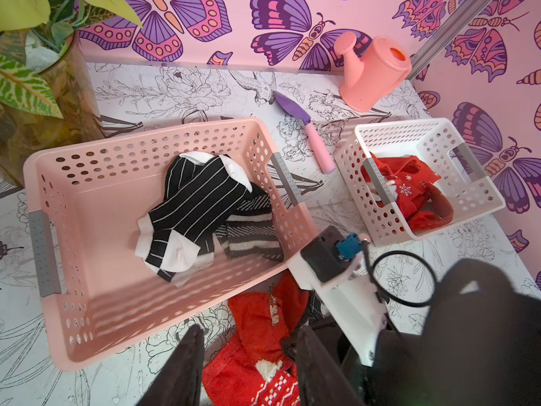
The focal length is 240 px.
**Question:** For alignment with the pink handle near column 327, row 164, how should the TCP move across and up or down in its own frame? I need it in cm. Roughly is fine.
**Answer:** 15 right and 5 down

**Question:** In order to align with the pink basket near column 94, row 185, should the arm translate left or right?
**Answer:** left

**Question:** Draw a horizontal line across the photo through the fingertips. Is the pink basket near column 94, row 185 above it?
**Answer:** yes

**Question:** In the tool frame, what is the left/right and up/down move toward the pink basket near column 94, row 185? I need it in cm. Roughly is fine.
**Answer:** 22 left and 4 down

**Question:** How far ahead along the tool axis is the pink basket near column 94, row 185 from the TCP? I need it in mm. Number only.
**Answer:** 241

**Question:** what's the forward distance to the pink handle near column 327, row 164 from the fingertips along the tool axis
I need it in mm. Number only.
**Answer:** 377

